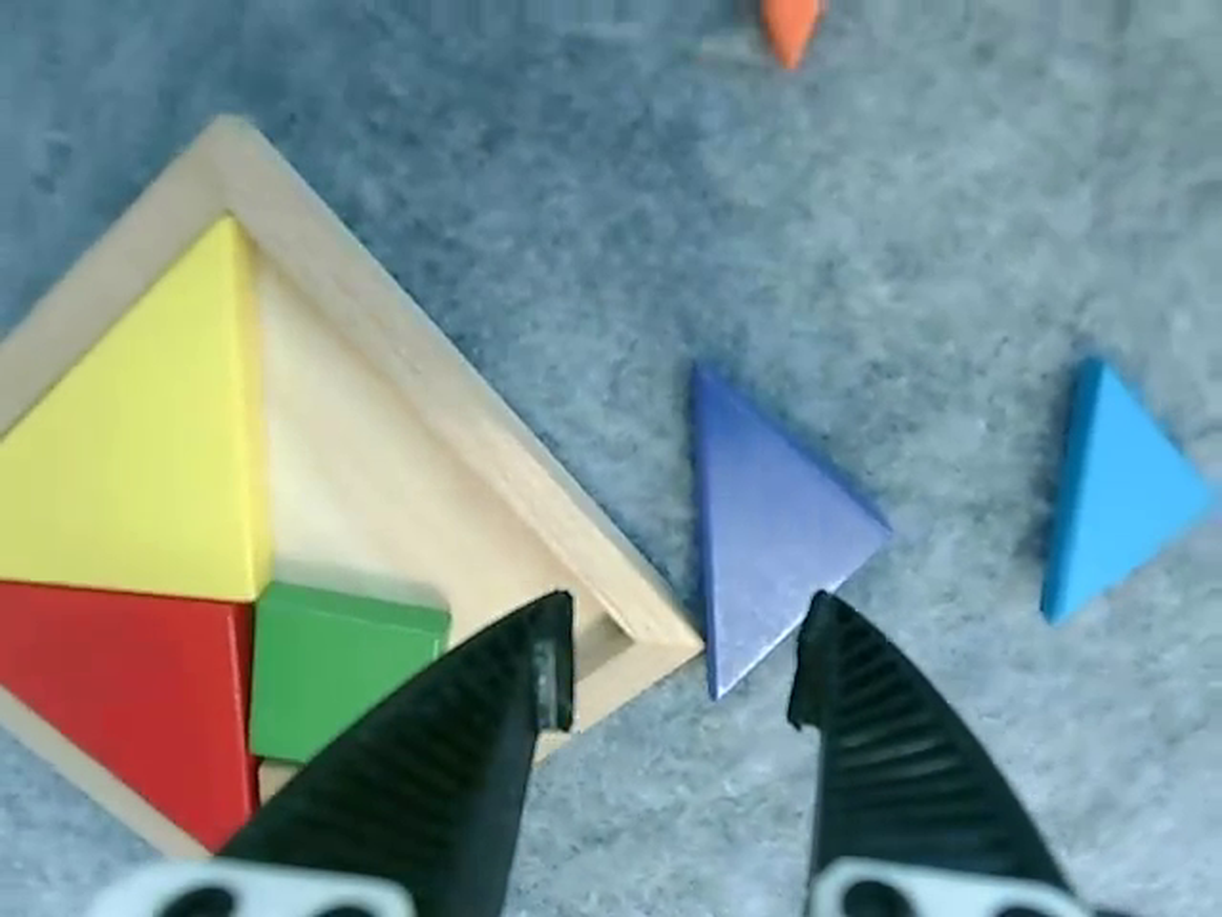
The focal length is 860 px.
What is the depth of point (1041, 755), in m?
0.178
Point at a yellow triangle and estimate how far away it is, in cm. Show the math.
Location: (134, 472)
Endpoints: (33, 408), (260, 408)
Apparent size = 260 - 33 = 227 px
True size: about 3.8 cm
Depth = focal length * true size / apparent size = 860 * 3.8 / 227 = 14.4 cm
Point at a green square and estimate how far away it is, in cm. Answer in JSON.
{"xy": [333, 650], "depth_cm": 16.2}
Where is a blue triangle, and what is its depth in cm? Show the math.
Location: (787, 526)
Endpoints: (700, 533), (885, 523)
Apparent size = sqrt((885 - 700)^2 + (533 - 523)^2) = 185 px
True size: about 3.3 cm
Depth = focal length * true size / apparent size = 860 * 3.3 / 185 = 15.3 cm
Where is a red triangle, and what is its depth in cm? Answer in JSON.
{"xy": [142, 677], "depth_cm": 16.5}
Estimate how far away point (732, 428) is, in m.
0.147
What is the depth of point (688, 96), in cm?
13.8
